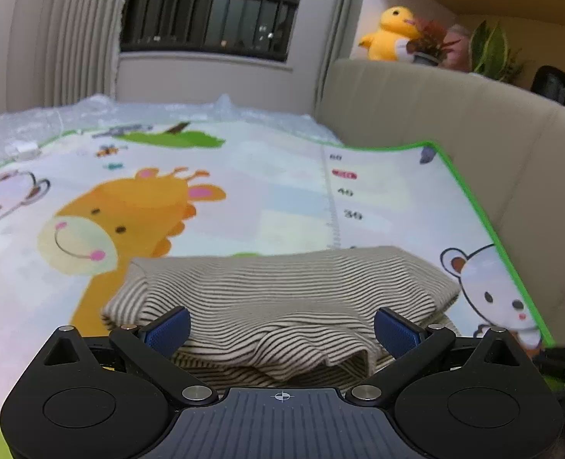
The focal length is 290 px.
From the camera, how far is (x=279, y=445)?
43 mm

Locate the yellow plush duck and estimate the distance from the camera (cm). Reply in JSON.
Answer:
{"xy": [388, 34], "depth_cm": 95.7}

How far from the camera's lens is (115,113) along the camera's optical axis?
834 mm

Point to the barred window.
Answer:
(207, 18)

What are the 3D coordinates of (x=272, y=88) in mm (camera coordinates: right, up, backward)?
(-69, 1031, -1937)

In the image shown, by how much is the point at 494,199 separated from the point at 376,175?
275mm

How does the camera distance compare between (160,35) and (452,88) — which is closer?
(452,88)

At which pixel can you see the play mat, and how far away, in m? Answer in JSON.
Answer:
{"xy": [264, 186], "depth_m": 0.477}

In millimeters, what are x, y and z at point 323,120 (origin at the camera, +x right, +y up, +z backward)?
(183, 493, -1229)

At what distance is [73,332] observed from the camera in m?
0.07

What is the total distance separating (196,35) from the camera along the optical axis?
1706mm

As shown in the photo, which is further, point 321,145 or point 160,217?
point 321,145

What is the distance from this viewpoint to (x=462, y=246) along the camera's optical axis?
1.348 ft

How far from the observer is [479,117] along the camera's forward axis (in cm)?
43.5

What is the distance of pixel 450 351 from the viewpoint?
80 millimetres

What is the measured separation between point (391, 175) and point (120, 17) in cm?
207.2

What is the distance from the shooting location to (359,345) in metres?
0.17

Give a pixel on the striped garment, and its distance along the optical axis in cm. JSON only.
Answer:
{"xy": [280, 305], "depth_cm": 19.5}

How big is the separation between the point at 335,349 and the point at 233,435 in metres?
0.13

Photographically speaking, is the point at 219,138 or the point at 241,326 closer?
the point at 241,326

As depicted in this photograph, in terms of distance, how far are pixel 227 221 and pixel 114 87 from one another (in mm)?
1965
